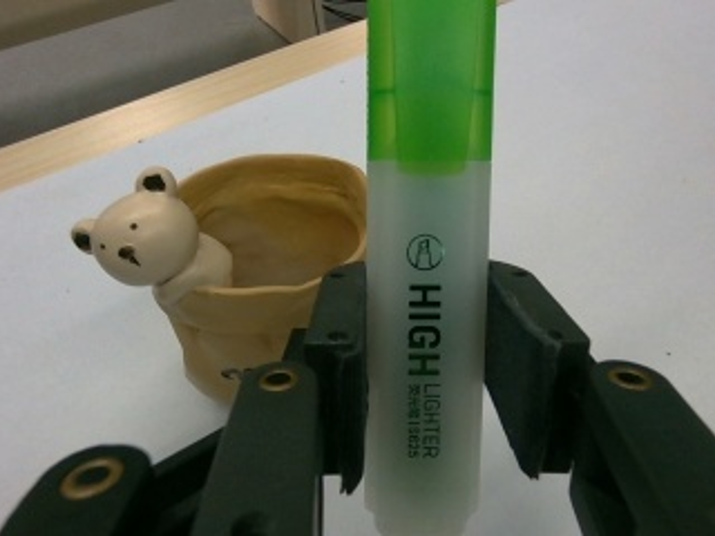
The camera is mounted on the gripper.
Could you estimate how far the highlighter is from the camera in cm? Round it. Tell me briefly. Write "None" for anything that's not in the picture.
Close to 8 centimetres.
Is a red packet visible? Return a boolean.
False
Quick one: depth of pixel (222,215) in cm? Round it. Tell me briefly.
Roughly 19 centimetres.
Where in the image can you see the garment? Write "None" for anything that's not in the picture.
None
